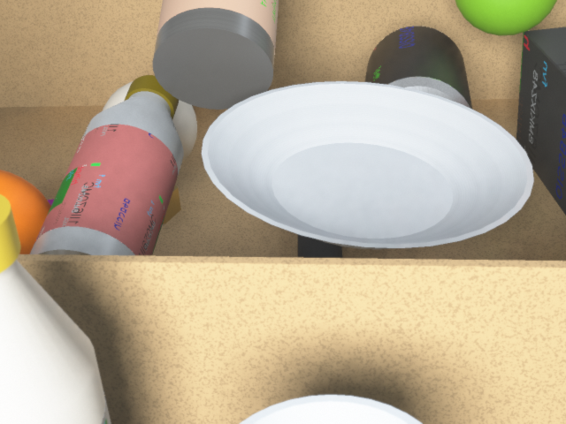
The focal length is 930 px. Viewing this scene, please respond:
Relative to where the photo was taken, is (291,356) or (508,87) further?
(508,87)

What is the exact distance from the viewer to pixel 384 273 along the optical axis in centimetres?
32.9

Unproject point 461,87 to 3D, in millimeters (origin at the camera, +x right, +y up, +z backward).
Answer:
(102, 71, -533)

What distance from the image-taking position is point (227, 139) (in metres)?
0.47

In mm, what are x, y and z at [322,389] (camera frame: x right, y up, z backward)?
(15, -69, -361)

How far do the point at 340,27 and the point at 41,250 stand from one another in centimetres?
35.2

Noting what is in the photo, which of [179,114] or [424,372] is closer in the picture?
[424,372]

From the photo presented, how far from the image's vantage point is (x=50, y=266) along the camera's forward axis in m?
0.35

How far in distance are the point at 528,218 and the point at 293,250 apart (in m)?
0.14

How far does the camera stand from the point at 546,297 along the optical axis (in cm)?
32.6

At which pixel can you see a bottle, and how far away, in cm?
[118, 179], 45.2 cm

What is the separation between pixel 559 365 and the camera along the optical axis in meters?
0.34

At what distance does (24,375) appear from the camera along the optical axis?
0.840 ft

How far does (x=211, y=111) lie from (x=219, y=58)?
0.23 m

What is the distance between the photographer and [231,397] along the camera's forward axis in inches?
14.54

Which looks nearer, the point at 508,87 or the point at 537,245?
the point at 537,245

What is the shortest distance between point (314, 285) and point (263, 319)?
26 millimetres

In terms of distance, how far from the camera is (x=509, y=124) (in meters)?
0.67

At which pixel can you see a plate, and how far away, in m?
(367, 164), 0.484 m
